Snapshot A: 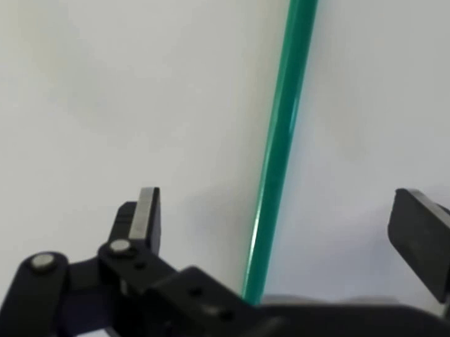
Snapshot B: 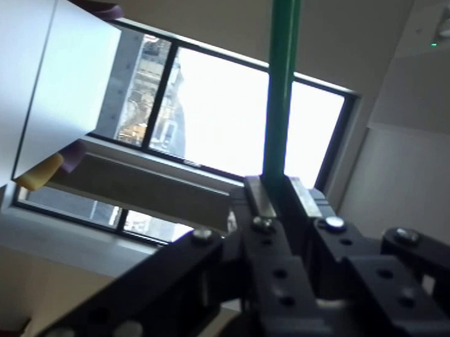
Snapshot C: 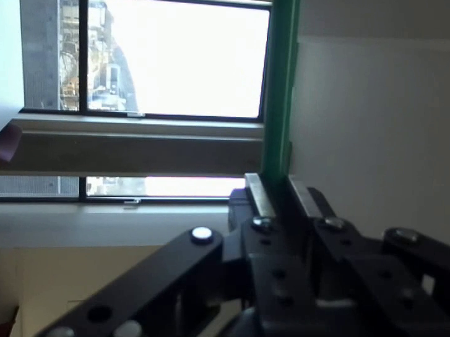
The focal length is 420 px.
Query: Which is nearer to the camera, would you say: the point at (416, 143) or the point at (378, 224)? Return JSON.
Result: {"value": "point at (416, 143)"}
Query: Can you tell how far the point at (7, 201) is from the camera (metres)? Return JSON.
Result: {"value_m": 3.806}
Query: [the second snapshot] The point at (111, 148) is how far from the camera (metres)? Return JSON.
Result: {"value_m": 3.561}
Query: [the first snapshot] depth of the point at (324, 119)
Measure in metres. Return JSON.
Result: {"value_m": 0.162}
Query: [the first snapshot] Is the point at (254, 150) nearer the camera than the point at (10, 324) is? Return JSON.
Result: {"value": false}
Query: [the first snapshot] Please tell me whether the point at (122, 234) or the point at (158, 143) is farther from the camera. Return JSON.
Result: {"value": "point at (158, 143)"}
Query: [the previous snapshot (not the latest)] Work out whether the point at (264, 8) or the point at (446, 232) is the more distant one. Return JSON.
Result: {"value": "point at (264, 8)"}
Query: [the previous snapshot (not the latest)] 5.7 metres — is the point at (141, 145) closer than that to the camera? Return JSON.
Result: {"value": true}
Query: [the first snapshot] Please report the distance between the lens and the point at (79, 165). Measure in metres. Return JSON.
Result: {"value_m": 0.169}
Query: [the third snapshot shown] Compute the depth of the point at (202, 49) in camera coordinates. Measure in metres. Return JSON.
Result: {"value_m": 3.707}
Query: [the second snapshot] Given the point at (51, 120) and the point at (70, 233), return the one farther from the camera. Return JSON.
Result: {"value": "point at (70, 233)"}
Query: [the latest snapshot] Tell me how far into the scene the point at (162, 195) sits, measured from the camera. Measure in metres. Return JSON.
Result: {"value_m": 4.197}
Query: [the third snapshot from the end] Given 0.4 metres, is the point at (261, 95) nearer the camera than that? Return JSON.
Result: {"value": true}
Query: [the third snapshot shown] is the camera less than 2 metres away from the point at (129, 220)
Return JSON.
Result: {"value": false}
